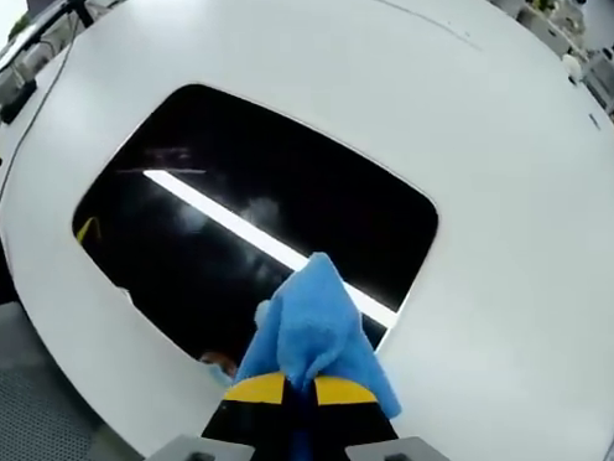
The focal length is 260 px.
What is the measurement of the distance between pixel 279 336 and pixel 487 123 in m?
0.26

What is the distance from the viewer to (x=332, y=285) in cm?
11.4

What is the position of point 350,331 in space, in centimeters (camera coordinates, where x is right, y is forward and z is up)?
(2.0, 10.6, -4.3)

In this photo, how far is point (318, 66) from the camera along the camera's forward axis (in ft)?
0.65

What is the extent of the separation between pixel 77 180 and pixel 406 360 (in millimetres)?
283

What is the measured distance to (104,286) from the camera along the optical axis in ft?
0.43

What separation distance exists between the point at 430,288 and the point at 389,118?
0.415 ft

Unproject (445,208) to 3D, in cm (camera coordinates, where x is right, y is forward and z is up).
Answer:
(9.4, 16.0, 1.6)

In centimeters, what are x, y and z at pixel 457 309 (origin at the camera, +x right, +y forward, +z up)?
(9.6, 14.0, -4.7)

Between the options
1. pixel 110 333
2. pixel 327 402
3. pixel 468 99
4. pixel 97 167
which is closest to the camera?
pixel 327 402

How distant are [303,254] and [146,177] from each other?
0.12m

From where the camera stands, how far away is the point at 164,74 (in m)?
0.20

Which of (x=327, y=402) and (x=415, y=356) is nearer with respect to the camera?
(x=327, y=402)

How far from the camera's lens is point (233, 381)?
0.12 m

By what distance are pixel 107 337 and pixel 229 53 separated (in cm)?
26.1

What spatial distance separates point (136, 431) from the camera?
10.3cm

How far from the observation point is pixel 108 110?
182 millimetres

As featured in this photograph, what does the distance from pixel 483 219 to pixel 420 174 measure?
0.06 m

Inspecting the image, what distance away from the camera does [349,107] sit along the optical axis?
183 millimetres

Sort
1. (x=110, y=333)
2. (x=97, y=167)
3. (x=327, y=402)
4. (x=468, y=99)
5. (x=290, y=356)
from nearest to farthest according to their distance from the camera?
(x=327, y=402)
(x=290, y=356)
(x=110, y=333)
(x=97, y=167)
(x=468, y=99)

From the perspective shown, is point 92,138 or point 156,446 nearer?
point 156,446

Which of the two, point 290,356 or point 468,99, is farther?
point 468,99

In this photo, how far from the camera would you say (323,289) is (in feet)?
0.37
